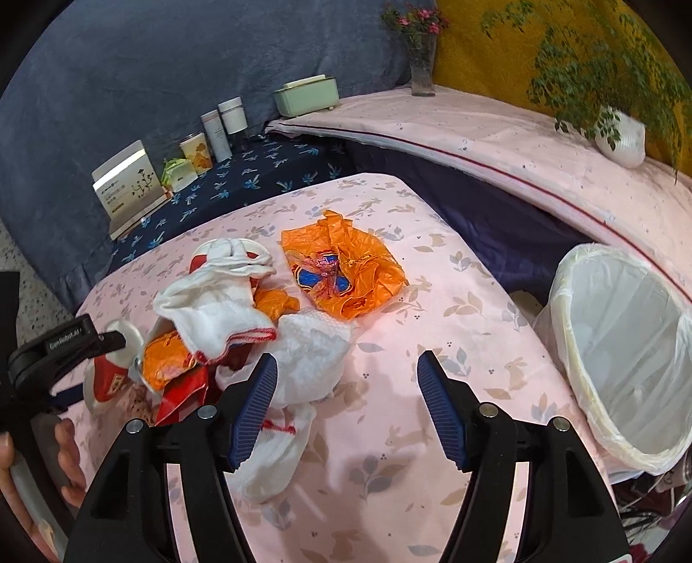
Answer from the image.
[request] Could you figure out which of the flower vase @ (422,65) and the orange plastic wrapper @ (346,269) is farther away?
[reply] the flower vase
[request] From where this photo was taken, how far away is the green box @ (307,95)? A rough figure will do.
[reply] 671 millimeters
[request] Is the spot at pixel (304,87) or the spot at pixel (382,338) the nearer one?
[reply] the spot at pixel (382,338)
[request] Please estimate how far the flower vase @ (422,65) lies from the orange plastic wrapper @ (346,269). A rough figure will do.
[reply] 1026 millimeters
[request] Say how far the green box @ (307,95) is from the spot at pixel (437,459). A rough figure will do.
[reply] 910 millimeters
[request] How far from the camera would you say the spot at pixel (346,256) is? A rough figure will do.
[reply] 256 millimeters
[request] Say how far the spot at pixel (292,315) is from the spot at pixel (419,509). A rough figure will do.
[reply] 155 millimeters
